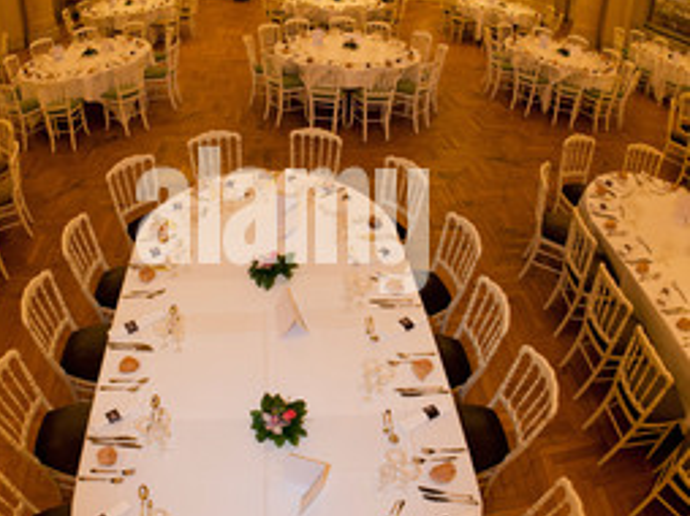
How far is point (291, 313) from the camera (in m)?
4.184
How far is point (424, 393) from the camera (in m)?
3.783
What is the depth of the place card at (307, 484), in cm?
329.1
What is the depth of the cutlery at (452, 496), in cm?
327.0
